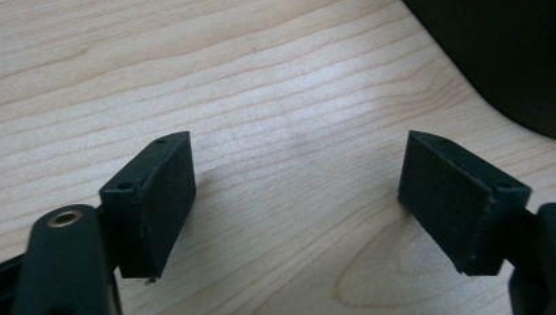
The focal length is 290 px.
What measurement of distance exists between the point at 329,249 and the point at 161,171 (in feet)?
0.189

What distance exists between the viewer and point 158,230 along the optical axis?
6.9 centimetres

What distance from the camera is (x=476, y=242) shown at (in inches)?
2.57

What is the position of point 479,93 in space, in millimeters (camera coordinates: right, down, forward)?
(83, -26, 120)

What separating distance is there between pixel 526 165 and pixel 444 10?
0.228 feet

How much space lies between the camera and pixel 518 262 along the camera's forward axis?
0.062m

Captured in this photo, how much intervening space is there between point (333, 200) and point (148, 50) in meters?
0.102

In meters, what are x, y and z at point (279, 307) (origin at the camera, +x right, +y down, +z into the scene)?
(0.000, 0.046, 0.089)

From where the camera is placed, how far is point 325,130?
0.372 feet

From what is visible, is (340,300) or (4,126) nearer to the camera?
(340,300)

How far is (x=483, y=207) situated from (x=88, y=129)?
13.0cm

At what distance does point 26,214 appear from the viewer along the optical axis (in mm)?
99

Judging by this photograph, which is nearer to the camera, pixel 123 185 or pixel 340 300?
pixel 123 185

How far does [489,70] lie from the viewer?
11.2 cm

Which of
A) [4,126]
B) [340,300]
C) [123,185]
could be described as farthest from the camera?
[4,126]

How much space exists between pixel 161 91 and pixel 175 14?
0.044 metres

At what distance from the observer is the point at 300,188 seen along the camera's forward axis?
0.341 ft

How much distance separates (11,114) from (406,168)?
0.149 meters

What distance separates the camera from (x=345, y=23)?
0.136 metres

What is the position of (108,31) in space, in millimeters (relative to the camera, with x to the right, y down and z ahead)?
(-77, -58, 134)

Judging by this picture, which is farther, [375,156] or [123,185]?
[375,156]

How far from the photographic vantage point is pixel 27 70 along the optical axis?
4.88 inches

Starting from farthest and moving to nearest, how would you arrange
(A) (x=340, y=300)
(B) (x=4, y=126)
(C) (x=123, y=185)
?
(B) (x=4, y=126) → (A) (x=340, y=300) → (C) (x=123, y=185)
